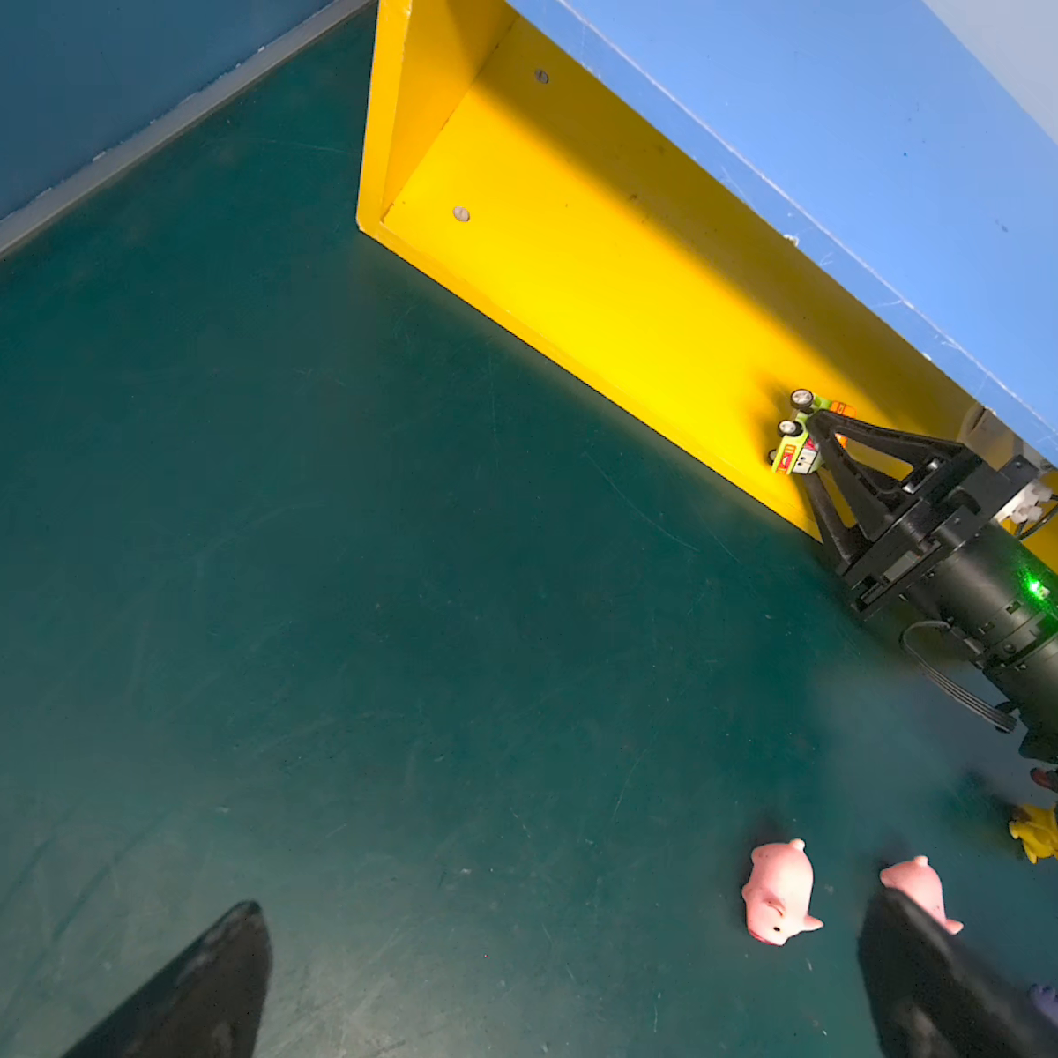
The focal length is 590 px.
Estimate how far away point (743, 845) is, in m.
0.316
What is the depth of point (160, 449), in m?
0.249
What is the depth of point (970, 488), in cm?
27.6
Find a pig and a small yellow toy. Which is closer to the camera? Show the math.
Pig: at (781, 879), depth ≈ 29.7 cm
Small yellow toy: at (1046, 839), depth ≈ 38.4 cm
Comparison: 29.7 < 38.4
Closer: pig
